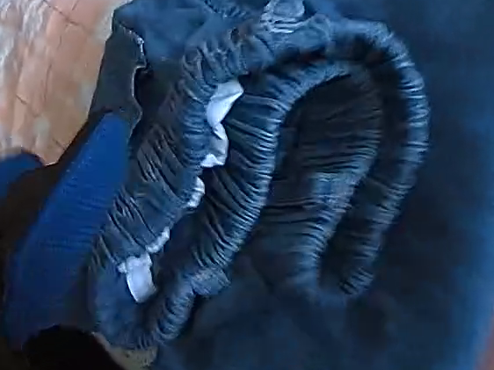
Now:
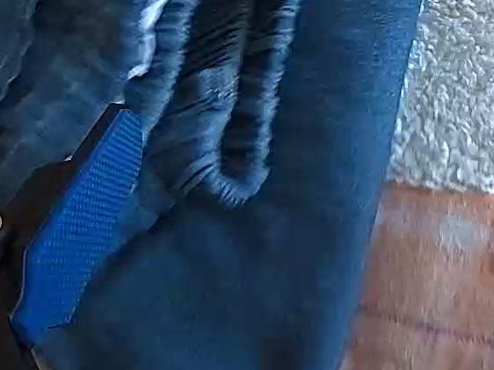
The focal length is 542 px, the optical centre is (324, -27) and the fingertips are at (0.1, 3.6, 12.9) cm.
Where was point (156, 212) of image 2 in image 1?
[257, 302]
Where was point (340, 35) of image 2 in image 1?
[467, 120]
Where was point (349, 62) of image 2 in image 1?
[476, 153]
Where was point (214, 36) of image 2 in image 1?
[330, 141]
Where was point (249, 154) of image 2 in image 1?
[355, 259]
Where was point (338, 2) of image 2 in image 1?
[465, 83]
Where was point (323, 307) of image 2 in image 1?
out of view
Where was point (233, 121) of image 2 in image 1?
[340, 230]
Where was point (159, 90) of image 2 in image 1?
[253, 195]
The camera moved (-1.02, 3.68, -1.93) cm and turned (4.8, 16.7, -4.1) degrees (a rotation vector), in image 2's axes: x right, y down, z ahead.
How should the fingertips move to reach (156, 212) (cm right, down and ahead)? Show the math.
In image 1: (257, 302)
Lens distortion: too large to triangulate
Depth by eye ≈ 14.7 cm
Right of the camera ≈ -5.1 cm
Down from the camera ≈ 7.2 cm
From the fingertips = (right, down, depth) - fingertips = (-5.1, 7.2, 14.7) - (0.1, 3.6, 12.9) = (-5.2, 3.6, 1.8) cm
Would the fingertips close on that exact spot? no
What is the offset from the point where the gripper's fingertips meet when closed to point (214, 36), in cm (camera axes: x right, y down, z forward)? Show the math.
In image 1: (330, 141)
Lens distortion: small
With the camera's turn undone = (330, 141) rotated by (-4.8, -16.7, 4.1) degrees = (151, 195)
Parallax in y = 195 - 36 = 159 px
Pixels from centre = 195 - (-27) = 222 px
Depth = (focal length * move down - pixels from centre * move ahead) / parallax = (542 * 3.68 - 222 * (-1.93)) / 159 = (1994.56 - (-428.46)) / 159 = 2423.02 / 159 = 15.2 cm
Right of the camera = (x - centre x) * depth / focal length = (214 - 324) * 15.2 / 542 = -3.1 cm
Down from the camera = (y - centre y) * depth / focal length = (36 - (-27)) * 15.2 / 542 = 1.8 cm
From the fingertips = (right, down, depth) - fingertips = (-3.1, 1.8, 15.2) - (0.1, 3.6, 12.9) = (-3.2, -1.8, 2.3) cm
Would the fingertips close on that exact spot? no
